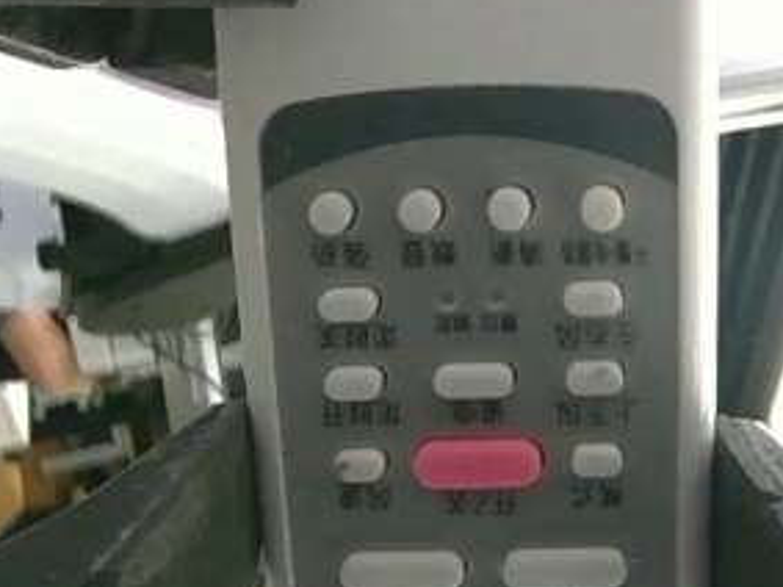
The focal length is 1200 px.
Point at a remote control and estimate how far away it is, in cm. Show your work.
Location: (468, 106)
Endpoints: (246, 371), (710, 338)
Size in pixels = sqrt((710 - 246)^2 + (371 - 338)^2) = 465 px
Real size ≈ 5.0 cm
Distance = focal length * real size / size in pixels = 1200 * 5.0 / 465 = 12.9 cm
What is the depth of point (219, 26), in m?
0.124
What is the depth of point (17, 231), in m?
0.471
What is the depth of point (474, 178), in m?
0.124
